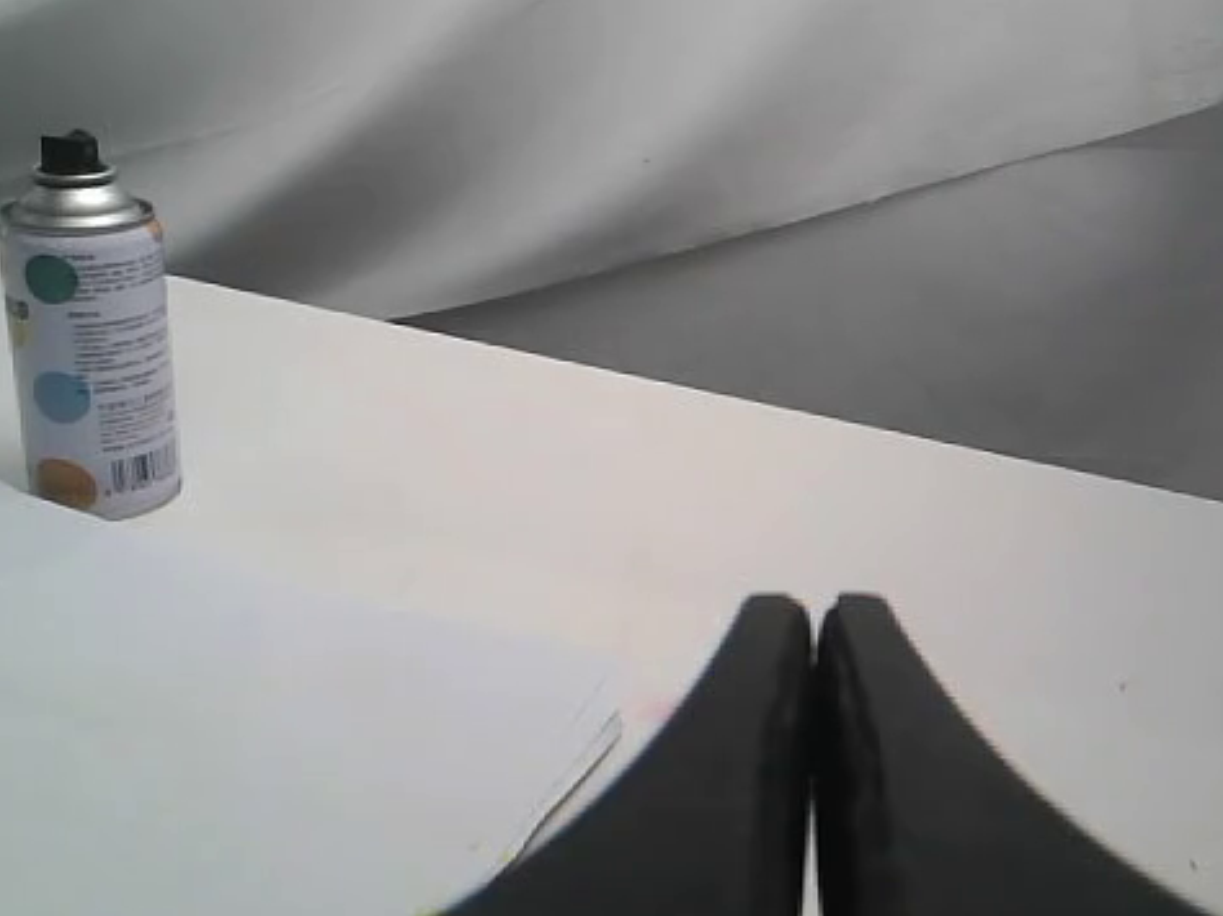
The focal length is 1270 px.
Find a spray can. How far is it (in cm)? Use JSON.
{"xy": [86, 334], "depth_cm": 55.9}
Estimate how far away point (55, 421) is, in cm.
57.0
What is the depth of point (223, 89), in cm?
103.9
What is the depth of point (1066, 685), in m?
0.529
